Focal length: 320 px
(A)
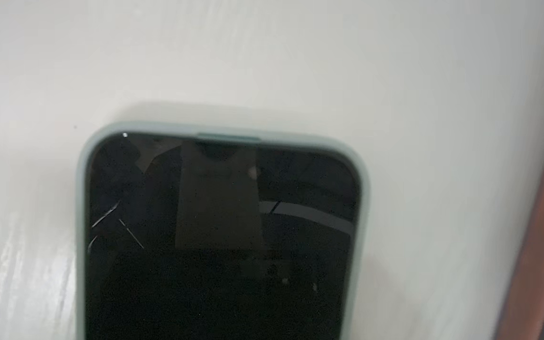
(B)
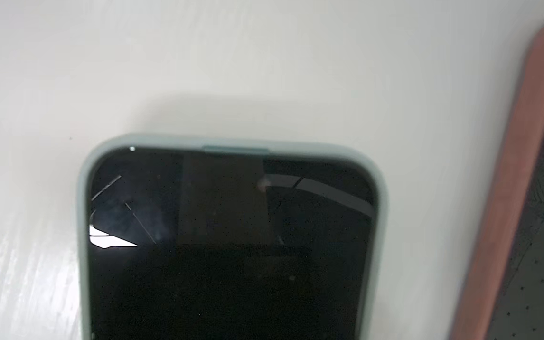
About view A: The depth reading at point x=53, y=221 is 81 millimeters.
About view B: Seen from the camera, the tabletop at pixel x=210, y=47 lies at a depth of 96 millimeters.
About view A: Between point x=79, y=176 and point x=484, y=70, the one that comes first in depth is point x=79, y=176.
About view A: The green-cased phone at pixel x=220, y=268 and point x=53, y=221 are 50 millimeters apart.
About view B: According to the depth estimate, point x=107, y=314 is 73 millimeters from the camera.
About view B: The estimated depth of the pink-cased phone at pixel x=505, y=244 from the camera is 108 millimeters.
